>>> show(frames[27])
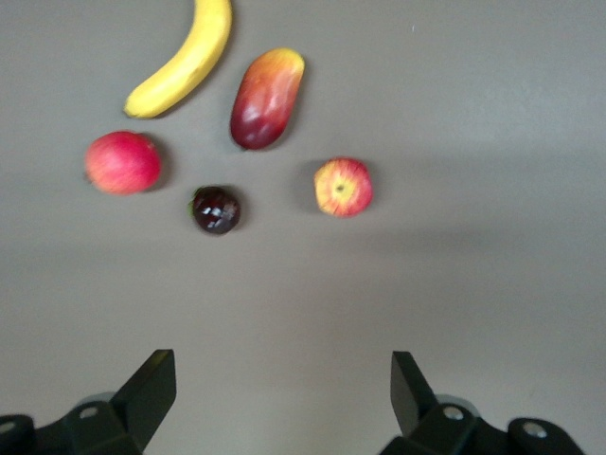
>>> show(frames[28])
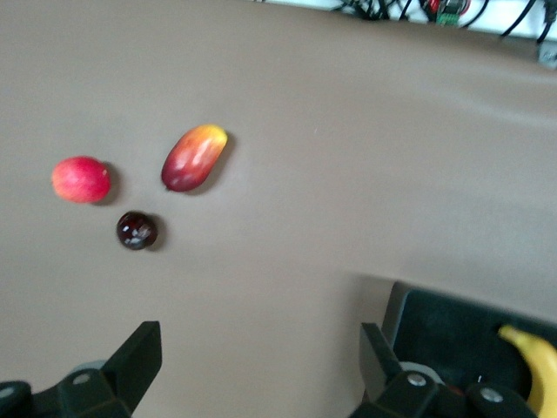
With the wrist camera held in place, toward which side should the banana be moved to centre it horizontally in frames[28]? left
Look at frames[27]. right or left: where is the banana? left
